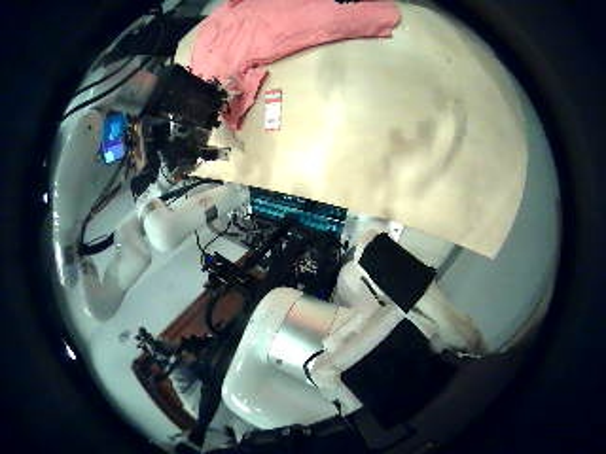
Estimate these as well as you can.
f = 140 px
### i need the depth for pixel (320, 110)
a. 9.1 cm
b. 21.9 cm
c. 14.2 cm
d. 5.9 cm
b.

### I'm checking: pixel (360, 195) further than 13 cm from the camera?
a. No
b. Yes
b.

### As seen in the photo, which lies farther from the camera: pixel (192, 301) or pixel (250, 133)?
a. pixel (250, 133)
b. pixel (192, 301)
b.

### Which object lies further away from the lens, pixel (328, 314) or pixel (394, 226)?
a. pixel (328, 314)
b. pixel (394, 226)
b.

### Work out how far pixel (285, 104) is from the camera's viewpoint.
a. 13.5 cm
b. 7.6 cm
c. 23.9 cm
c.

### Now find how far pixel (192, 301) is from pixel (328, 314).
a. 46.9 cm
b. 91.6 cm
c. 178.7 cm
c.

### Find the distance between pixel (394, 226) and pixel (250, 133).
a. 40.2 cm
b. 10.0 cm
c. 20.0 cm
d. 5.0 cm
a.

